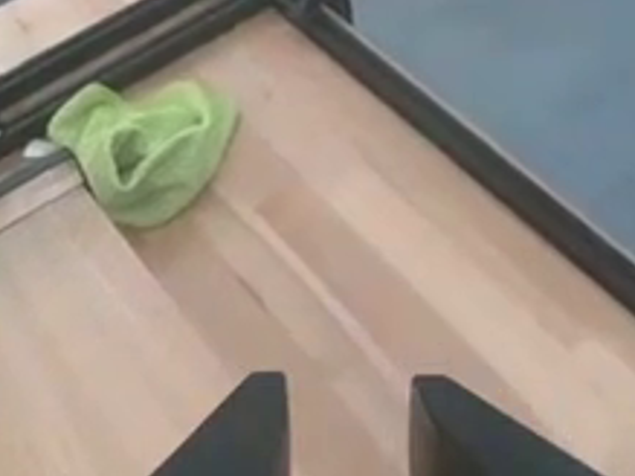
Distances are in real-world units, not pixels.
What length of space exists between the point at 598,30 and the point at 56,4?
144.9 centimetres

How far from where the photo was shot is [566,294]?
0.660 meters

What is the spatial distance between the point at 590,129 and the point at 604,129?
0.091 ft

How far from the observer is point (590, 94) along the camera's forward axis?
1.961 metres

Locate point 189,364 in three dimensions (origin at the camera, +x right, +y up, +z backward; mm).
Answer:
(-67, -66, -494)

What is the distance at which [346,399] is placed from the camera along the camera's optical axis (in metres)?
0.632

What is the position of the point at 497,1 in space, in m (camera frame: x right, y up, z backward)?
(0.409, 0.539, -2.191)

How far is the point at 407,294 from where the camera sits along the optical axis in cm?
67.6

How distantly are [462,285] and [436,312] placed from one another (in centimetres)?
2.9

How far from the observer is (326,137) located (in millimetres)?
781

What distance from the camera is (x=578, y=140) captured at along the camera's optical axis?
1.884m

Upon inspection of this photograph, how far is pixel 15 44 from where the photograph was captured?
0.901m

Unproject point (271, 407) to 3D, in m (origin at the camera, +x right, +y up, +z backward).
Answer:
(-0.005, -0.017, -0.094)

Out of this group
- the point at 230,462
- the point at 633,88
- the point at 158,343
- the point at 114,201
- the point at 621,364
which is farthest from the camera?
the point at 633,88

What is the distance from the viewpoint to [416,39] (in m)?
2.141

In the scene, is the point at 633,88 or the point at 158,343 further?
the point at 633,88

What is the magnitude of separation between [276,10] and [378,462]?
46.3cm

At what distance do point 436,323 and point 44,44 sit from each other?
1.579 feet

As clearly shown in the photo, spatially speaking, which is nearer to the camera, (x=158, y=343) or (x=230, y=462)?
(x=230, y=462)

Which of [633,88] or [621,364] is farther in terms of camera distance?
[633,88]

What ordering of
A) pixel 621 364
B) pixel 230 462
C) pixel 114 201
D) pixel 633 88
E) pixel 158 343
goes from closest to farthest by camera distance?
1. pixel 230 462
2. pixel 158 343
3. pixel 621 364
4. pixel 114 201
5. pixel 633 88

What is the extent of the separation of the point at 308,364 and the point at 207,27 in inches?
14.52

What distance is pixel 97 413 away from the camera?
479 mm
